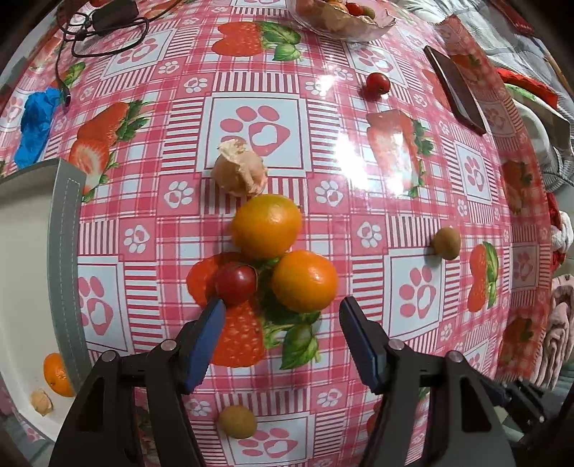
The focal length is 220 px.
To nest the small brown fruit near [447, 239] onto the larger orange near [266, 226], which horizontal direction must the small brown fruit near [447, 239] move as the camera sees it: right or left? Answer: left
If the small brown fruit near [447, 239] were pushed toward the right edge of the photo, would it get horizontally farther from the larger orange near [266, 226]? Answer: yes
